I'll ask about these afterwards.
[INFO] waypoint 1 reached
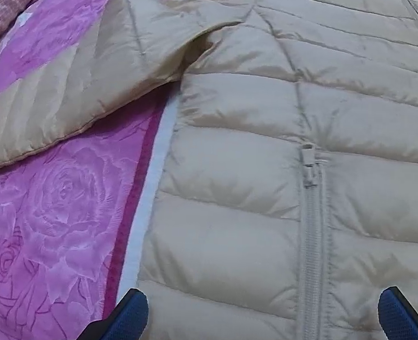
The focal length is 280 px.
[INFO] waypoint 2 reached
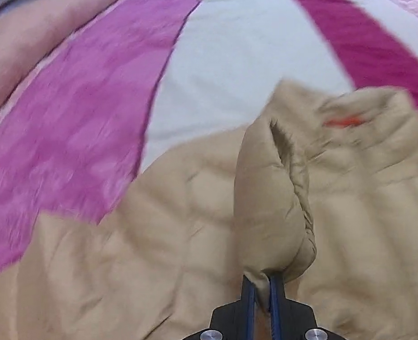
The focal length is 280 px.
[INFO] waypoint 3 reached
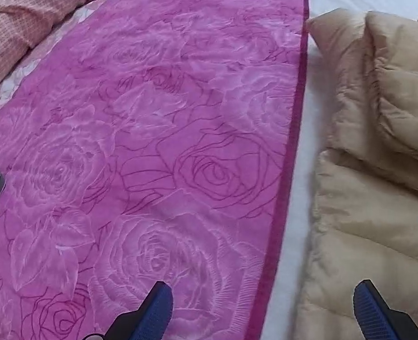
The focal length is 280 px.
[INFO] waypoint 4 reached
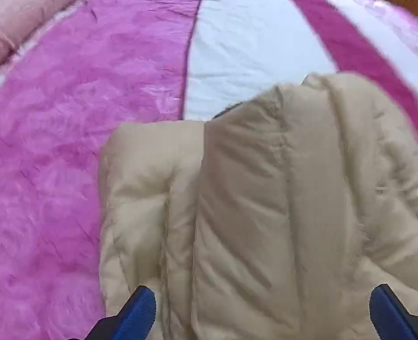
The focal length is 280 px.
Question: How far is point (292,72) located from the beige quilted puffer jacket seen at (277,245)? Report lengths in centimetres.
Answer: 40.3 cm

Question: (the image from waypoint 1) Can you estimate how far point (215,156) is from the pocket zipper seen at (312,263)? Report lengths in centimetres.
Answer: 7.5 cm

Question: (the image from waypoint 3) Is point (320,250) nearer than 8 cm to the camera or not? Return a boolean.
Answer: false

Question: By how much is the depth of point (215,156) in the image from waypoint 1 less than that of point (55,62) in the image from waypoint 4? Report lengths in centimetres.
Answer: 32.4 cm

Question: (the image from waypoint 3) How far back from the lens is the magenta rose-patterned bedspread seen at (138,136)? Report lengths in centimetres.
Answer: 23.6 cm

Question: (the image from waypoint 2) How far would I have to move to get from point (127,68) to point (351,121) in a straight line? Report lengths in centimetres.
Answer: 39.7 cm

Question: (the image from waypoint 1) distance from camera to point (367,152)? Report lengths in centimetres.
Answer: 13.4 cm

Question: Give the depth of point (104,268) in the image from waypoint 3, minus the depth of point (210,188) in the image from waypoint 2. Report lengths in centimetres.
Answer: -7.5 cm

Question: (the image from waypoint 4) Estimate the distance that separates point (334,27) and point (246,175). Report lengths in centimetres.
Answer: 72.5 cm

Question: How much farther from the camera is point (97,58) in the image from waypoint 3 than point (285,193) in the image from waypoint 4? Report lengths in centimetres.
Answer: 22.4 cm

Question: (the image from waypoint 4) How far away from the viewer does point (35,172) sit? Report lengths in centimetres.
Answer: 30.3 cm

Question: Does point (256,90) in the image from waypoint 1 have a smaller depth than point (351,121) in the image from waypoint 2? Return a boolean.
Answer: true

